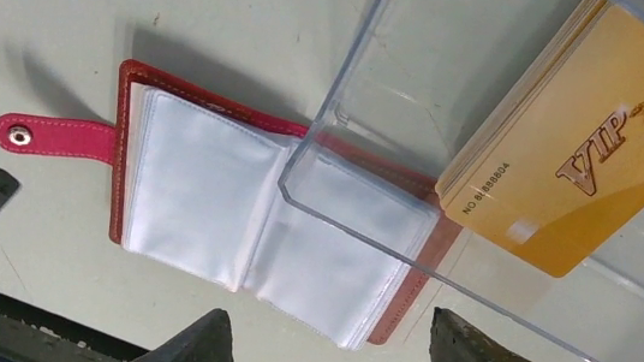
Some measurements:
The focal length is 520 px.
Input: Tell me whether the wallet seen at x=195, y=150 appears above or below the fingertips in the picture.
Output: Above.
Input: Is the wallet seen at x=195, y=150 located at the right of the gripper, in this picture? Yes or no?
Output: no
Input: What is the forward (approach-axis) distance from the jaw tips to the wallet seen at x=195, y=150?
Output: About 96 mm.
